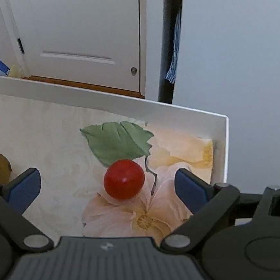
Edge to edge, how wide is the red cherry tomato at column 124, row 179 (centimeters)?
3.2 cm

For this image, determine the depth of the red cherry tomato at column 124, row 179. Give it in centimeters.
18.1 cm

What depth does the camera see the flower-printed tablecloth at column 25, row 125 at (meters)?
0.256 m

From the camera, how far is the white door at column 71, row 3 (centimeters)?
110.8 cm

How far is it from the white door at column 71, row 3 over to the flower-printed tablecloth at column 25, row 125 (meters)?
1.029 m

